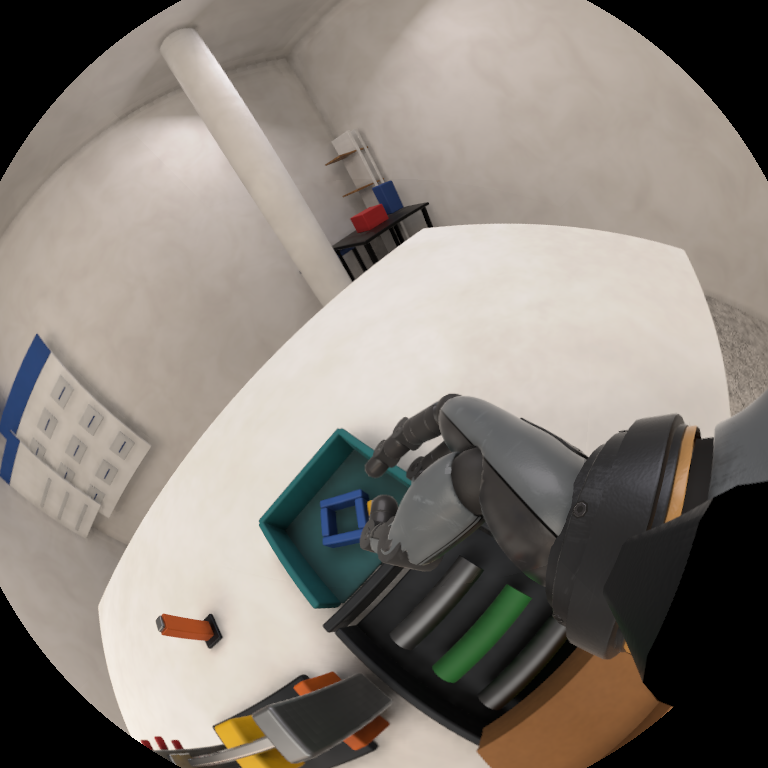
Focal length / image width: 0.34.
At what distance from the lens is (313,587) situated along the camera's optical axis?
8.36 inches

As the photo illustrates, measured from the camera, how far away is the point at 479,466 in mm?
77

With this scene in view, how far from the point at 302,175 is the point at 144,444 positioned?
9.429ft

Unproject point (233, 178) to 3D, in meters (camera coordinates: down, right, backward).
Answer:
(-1.791, -1.311, -1.510)

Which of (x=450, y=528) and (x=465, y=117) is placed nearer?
(x=450, y=528)

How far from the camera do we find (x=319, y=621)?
0.683 ft

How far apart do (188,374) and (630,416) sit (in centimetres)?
258.4

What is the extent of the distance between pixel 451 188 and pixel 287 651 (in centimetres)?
273.3

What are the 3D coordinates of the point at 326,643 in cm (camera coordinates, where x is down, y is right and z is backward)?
(29.3, -6.5, -18.6)

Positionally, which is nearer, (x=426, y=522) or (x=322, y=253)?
(x=426, y=522)

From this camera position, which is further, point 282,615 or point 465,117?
point 465,117

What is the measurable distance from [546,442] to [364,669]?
30.2 cm

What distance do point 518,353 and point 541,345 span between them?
0.131ft

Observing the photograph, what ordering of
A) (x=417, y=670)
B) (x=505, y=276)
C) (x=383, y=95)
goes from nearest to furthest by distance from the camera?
(x=417, y=670)
(x=505, y=276)
(x=383, y=95)

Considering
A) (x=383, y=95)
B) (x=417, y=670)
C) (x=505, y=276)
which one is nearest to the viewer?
(x=417, y=670)

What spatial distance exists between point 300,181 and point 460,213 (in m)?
1.57

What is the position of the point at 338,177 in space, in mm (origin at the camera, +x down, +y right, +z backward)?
(-2206, -486, -2159)

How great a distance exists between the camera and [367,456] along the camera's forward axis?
297 mm

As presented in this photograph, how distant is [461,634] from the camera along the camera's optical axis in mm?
153

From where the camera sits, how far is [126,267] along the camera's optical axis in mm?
1182

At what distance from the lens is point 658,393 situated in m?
0.20

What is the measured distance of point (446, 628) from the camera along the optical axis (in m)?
0.16

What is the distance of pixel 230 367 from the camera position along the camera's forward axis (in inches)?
83.20
